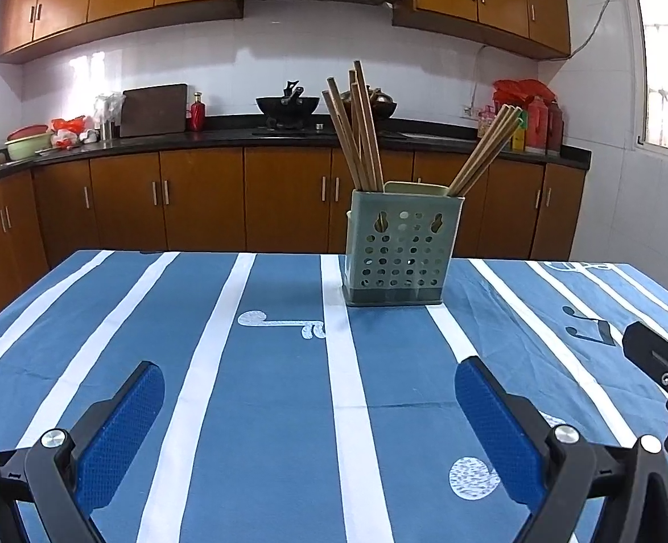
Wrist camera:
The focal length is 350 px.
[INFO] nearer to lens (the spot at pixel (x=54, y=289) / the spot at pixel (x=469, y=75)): the spot at pixel (x=54, y=289)
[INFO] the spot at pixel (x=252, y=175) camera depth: 1433 millimeters
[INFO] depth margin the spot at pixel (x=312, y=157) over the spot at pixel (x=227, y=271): 947 millimeters
